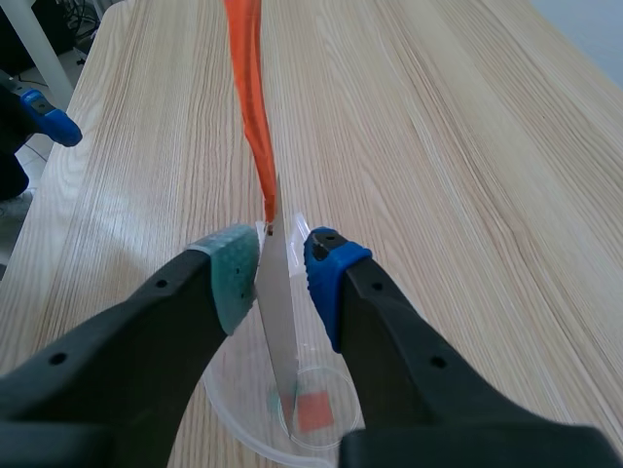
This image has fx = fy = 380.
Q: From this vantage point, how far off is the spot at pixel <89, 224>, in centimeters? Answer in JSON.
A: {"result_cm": 30.0}
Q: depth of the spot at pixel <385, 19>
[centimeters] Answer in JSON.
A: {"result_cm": 50.7}
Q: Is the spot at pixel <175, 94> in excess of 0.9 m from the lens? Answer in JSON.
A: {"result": false}
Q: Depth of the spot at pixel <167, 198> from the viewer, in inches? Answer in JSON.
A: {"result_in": 12.5}
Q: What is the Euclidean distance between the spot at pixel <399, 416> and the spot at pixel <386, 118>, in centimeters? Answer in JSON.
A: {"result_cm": 35.5}
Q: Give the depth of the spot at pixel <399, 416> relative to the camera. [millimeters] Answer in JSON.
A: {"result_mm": 64}
